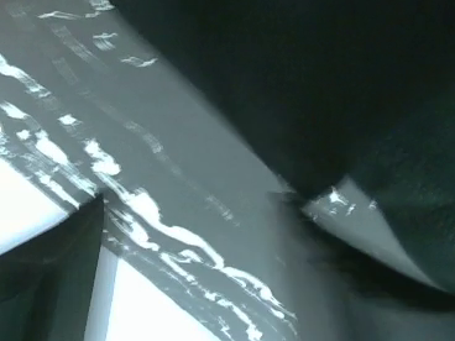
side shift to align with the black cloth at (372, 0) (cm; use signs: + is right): +4.0
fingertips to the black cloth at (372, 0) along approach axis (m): 0.010
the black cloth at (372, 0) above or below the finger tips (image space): above
